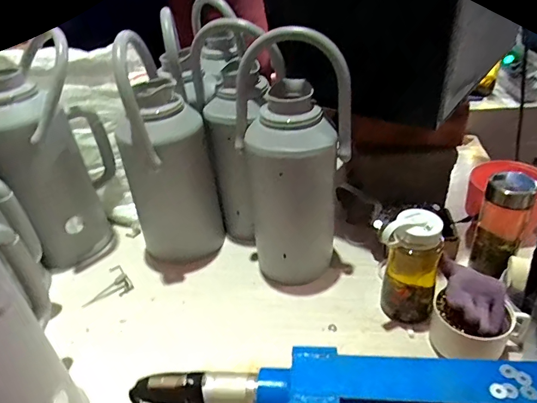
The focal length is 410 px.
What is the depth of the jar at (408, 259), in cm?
66.2
